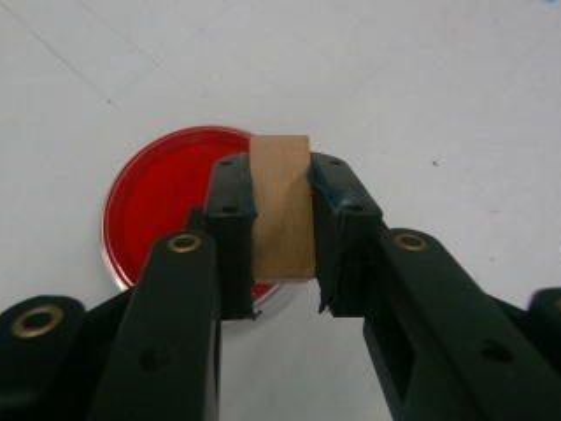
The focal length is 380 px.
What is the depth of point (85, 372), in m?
0.060
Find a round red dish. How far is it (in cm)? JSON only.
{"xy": [160, 186], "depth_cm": 15.3}
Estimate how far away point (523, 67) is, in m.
0.182
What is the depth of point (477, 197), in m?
0.160
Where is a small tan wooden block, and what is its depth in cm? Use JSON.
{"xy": [279, 153], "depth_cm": 10.7}
